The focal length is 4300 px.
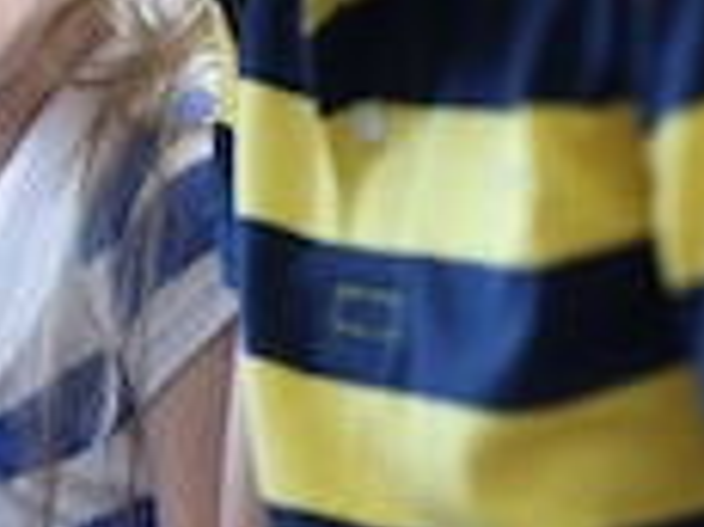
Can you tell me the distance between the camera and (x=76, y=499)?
1384mm

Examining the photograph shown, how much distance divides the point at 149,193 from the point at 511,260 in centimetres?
44

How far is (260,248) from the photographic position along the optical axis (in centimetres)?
107

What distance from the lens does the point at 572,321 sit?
0.92m

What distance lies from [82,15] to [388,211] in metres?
0.42

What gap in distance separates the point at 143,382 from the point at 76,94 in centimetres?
11

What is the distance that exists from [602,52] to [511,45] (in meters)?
0.05

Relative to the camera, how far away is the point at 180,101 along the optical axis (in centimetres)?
138

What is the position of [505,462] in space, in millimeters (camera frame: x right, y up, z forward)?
(34, -44, 950)

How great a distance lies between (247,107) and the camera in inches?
42.8

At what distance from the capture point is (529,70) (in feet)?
3.02

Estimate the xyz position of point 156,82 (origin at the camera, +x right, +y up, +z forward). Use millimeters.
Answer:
(-63, 58, 1384)

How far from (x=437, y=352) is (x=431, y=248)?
0.02 metres

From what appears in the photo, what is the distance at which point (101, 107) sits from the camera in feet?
4.56

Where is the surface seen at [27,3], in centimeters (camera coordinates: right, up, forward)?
(-10, 8, 138)

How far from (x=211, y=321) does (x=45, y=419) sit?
0.08 meters

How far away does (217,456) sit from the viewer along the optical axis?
134 cm

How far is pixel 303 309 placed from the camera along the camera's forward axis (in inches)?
41.1
